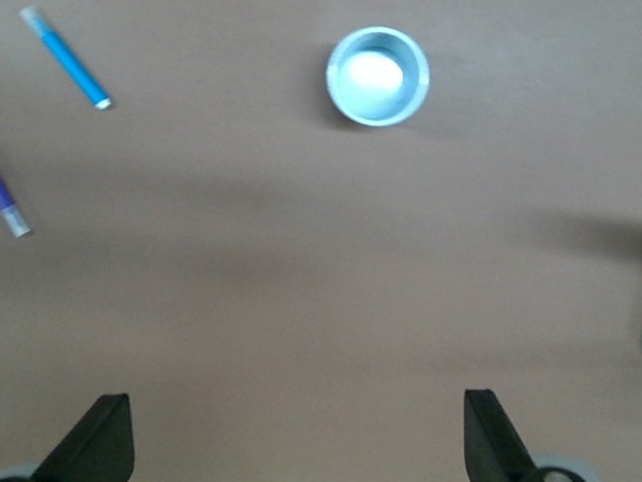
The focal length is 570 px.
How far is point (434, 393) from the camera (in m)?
0.667
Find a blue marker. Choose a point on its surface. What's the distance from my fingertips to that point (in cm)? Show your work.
Where the fingertips would meet: at (298, 400), depth ≈ 16.4 cm
Blue marker: at (35, 21), depth ≈ 61.0 cm
Ahead = object depth - fingertip depth = 61.0 - 16.4 = 44.6 cm
Right of the fingertips ≈ -31.6 cm
Down from the fingertips ≈ -24.9 cm
Total distance = sqrt(ahead^2 + right^2 + down^2) = sqrt(44.6^2 + (-31.6)^2 + (-24.9)^2) = 60.1 cm
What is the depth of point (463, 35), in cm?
60.1
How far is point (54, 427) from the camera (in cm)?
69.1
